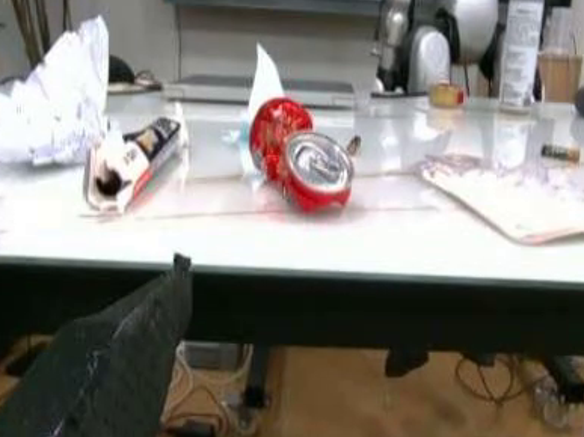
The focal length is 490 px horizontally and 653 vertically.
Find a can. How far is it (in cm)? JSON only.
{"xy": [316, 165], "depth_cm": 35.5}
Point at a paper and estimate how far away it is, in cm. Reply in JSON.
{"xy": [52, 119], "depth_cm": 42.1}
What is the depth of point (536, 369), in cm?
174.3
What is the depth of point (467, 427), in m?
1.522
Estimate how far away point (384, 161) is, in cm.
48.8
